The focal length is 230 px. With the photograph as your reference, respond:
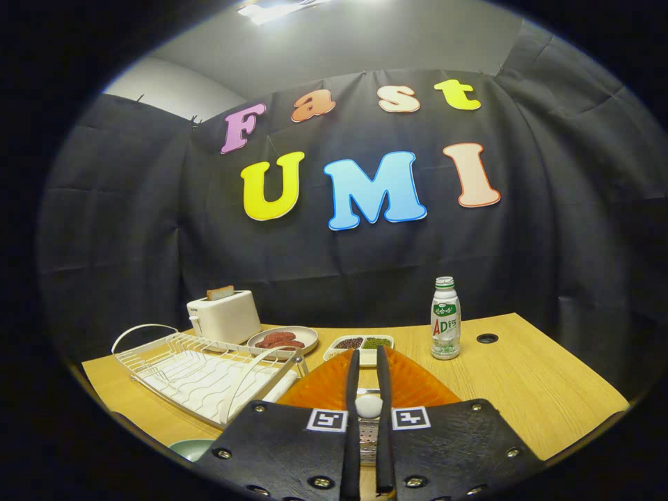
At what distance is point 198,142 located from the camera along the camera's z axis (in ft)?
3.204

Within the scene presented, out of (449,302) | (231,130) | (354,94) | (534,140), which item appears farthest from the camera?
(231,130)

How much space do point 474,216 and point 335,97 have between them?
2.732 ft

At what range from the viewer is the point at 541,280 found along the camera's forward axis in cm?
54.3

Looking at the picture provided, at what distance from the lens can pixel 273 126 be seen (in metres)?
0.874

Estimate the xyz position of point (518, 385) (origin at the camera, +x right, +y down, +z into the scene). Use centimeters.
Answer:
(27.8, 24.5, 20.3)

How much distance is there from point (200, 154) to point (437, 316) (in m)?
1.321

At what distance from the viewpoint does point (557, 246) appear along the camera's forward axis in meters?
0.496

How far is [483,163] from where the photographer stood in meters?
0.637

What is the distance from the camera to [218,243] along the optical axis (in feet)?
2.976

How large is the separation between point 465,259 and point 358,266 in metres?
0.367

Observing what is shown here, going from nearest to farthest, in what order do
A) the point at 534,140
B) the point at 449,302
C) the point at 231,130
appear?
1. the point at 449,302
2. the point at 534,140
3. the point at 231,130

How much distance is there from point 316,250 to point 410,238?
32.8 centimetres

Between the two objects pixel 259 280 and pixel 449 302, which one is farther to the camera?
pixel 259 280

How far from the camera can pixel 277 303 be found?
0.843 metres

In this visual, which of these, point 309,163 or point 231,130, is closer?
point 309,163

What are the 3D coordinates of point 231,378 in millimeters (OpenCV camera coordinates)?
(-229, 296, 367)

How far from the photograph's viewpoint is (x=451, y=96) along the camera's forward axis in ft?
2.181

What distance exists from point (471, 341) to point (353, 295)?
17.12 inches

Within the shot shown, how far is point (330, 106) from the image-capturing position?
0.805 meters

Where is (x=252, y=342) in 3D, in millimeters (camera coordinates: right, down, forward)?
(-237, 287, 561)

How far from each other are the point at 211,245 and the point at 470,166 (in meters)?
1.097

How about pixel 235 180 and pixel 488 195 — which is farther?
pixel 235 180
